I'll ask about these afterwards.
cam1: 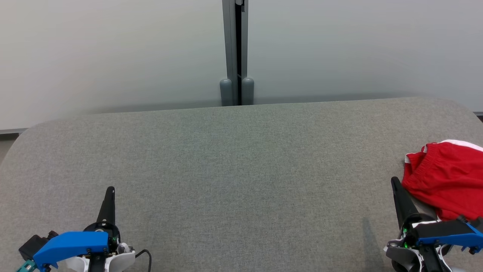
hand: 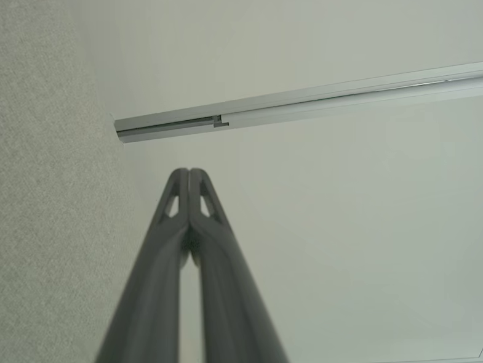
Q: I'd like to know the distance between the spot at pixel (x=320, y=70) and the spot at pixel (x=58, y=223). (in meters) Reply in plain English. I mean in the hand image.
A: Best guess: 0.583 m.
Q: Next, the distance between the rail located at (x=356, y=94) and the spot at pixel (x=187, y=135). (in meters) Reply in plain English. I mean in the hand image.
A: 0.387 m or so.
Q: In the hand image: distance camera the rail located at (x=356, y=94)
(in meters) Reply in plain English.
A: Estimated at 0.683 m.
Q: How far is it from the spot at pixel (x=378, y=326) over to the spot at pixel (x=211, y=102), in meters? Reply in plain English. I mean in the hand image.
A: Roughly 0.949 m.
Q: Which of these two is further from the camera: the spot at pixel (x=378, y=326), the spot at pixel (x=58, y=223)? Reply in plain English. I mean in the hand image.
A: It's the spot at pixel (x=378, y=326).
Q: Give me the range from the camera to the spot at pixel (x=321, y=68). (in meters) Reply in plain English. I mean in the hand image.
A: Roughly 0.641 m.
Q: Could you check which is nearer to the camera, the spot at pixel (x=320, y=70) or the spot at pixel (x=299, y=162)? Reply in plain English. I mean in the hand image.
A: The closer one is the spot at pixel (x=320, y=70).
